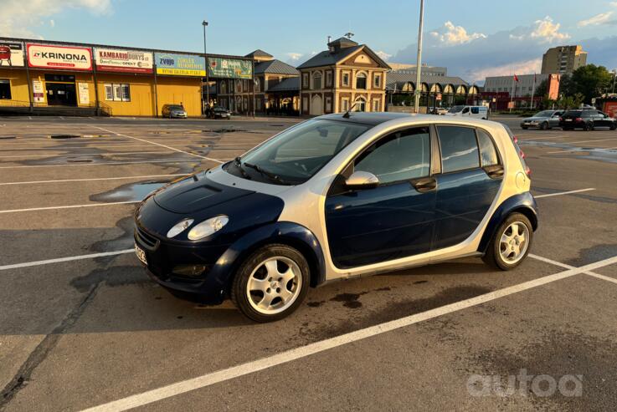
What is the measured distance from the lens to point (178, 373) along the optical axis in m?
3.01

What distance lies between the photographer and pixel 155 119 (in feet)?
138

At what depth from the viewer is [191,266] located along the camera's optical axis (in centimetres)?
346

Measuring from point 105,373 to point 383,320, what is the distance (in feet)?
7.03

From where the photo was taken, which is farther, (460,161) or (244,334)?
(460,161)

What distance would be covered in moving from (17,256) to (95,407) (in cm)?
316

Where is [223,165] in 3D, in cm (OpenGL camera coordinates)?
(-93, 44, -491)

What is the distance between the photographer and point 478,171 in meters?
4.66

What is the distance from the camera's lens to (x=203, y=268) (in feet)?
11.3

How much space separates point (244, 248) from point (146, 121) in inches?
1422

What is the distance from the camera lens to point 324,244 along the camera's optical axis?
3.79 metres

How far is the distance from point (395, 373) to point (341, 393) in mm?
444

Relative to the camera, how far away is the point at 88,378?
115 inches

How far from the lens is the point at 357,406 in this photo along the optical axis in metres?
2.72

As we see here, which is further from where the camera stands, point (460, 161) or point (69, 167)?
point (69, 167)

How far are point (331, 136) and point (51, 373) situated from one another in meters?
3.05

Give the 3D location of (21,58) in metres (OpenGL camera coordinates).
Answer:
(-25.17, 12.99, -39.56)

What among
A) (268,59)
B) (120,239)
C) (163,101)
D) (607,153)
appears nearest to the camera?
(120,239)

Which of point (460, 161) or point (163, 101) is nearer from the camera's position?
point (460, 161)

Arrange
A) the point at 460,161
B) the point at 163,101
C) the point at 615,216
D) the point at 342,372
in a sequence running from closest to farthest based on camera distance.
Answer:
1. the point at 342,372
2. the point at 460,161
3. the point at 615,216
4. the point at 163,101

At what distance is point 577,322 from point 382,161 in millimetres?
2164

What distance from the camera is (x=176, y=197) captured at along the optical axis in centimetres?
400

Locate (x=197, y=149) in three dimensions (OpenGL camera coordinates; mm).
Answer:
(-4055, 2089, -16562)
